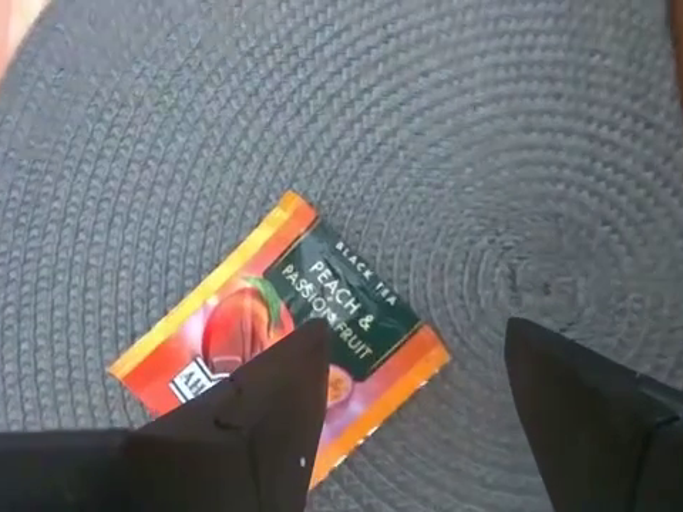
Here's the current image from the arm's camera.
Need to know how much deeper the spot at 202,103 is than the spot at 537,376. Use millimetres. Return JSON.
=> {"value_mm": 64}
Tell me the distance from the camera to the spot at 161,253. Use millimetres. Return JSON.
=> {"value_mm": 146}
Distance of the round grey mat at 498,169 from the lens, in millimetres? Return JSON.
=> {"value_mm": 133}
Depth estimate for the spot at 474,225, please. Use millimetres. Return JSON.
=> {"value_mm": 132}
Which is at less depth: the spot at 325,26 or the spot at 315,361? Return JSON.
=> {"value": "spot at 315,361"}
